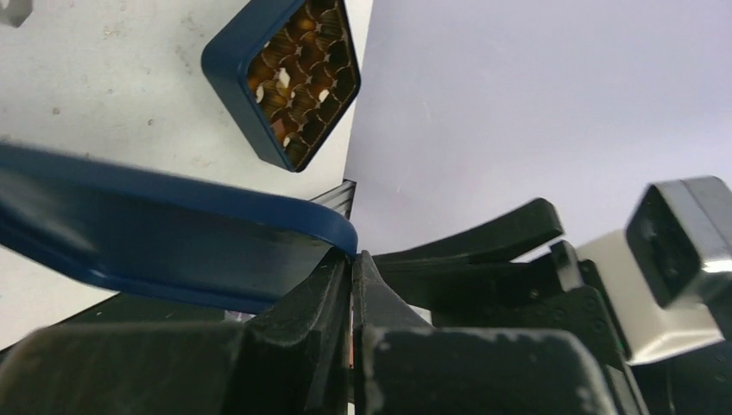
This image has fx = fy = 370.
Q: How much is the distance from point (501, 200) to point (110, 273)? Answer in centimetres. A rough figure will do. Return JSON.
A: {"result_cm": 64}
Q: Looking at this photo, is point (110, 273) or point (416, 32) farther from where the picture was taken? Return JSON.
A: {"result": "point (416, 32)"}
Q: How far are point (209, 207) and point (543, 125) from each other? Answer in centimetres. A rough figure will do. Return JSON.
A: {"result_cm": 62}
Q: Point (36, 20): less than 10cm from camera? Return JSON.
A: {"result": false}
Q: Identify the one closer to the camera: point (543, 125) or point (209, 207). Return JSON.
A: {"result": "point (209, 207)"}
